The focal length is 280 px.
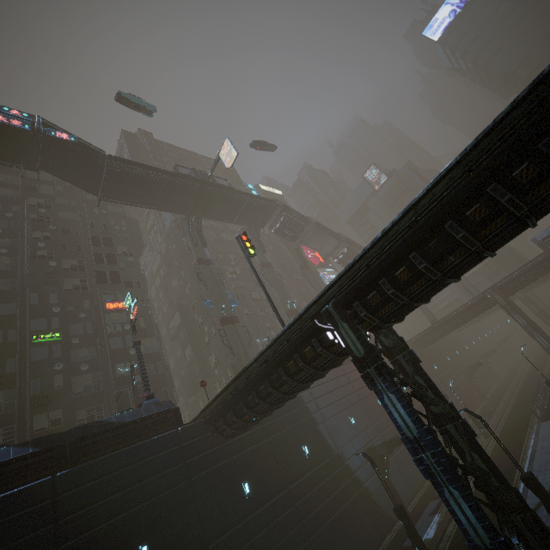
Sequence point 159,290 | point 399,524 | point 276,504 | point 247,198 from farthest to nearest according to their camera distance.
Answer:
point 159,290 → point 247,198 → point 399,524 → point 276,504

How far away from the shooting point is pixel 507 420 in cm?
2884

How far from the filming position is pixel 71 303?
30.1 m

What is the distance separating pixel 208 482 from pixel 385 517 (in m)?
14.6

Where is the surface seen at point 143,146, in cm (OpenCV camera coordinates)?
(-2809, -2736, 5856)

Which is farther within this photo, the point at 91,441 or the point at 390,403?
the point at 91,441

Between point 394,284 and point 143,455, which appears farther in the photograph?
point 143,455

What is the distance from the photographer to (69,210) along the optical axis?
38125 mm

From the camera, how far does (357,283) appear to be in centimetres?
1017

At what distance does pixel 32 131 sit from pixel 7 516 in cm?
3112

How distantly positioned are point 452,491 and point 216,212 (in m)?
37.9

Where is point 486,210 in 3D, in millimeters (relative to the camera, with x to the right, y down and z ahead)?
(5865, -1796, 7613)

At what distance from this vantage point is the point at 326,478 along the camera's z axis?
67.0 feet

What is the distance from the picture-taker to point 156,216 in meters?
52.1

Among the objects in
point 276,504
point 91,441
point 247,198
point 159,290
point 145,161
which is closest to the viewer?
point 91,441

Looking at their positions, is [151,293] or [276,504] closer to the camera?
[276,504]

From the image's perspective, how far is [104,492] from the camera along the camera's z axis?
13.5 m

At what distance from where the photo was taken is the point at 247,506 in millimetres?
16562

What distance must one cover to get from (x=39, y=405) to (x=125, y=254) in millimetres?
21477

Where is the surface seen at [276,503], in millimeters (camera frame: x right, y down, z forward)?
(81, 14364, 17312)

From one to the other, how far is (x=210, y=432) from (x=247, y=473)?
137 inches

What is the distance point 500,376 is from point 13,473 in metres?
69.8

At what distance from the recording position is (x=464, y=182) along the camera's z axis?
780 cm
